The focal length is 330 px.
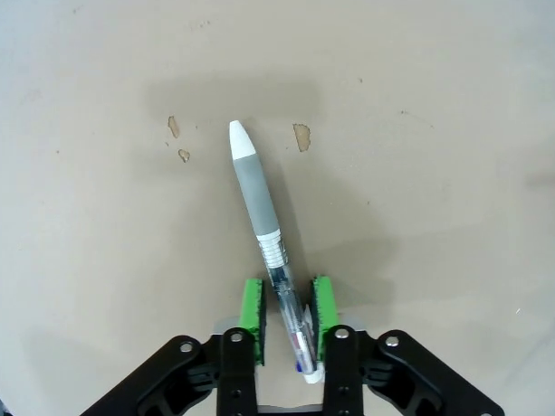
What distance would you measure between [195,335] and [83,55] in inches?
6.24

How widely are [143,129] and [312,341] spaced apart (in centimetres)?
13.1

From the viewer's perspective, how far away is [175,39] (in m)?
0.129

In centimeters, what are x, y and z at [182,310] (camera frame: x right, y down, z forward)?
(-5.0, 5.4, 16.2)

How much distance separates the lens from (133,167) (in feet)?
0.475

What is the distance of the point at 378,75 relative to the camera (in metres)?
0.129

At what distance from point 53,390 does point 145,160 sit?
0.216m

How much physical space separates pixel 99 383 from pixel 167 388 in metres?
0.152

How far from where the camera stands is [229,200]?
146 mm

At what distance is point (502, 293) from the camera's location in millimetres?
151

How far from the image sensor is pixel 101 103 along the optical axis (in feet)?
0.452

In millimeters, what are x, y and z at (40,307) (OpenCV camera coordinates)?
(-158, 66, 171)

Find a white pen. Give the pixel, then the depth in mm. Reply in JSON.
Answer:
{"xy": [256, 193], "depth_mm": 138}

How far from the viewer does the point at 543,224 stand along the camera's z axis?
5.53 inches

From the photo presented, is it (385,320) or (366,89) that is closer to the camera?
(366,89)

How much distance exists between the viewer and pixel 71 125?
0.462ft
